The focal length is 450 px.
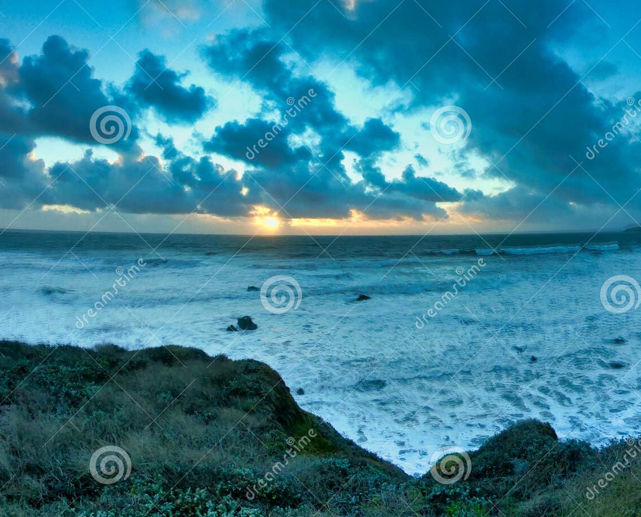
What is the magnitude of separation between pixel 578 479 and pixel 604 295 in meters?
30.8

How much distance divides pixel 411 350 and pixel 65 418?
14.8m

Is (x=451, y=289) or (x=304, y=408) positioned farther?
(x=451, y=289)

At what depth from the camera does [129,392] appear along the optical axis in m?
10.7

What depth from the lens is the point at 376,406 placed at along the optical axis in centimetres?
1459

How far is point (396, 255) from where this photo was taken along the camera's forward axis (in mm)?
63613

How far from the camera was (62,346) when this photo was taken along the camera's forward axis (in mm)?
15682

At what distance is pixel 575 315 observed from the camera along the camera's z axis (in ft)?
81.9

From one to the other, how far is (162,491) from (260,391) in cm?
551

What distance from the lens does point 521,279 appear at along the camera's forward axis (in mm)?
39180

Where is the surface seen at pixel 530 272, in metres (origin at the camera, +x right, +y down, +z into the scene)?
(21.34, 1.45, 43.79)

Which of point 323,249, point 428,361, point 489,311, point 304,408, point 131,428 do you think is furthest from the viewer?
point 323,249

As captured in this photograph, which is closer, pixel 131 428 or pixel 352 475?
pixel 352 475

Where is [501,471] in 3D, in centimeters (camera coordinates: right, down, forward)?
(296, 346, 734)

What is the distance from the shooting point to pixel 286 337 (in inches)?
908

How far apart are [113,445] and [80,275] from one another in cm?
4404

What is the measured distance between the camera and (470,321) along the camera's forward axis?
24.9 m

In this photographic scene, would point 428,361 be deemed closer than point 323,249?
Yes

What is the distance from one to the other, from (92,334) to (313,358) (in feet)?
42.0

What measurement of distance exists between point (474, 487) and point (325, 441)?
4.50m

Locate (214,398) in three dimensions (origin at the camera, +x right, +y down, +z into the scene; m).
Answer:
(-2.38, 3.21, 10.98)

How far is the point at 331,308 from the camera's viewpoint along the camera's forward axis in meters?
29.6

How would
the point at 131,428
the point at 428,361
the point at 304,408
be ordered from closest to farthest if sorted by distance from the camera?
the point at 131,428 → the point at 304,408 → the point at 428,361
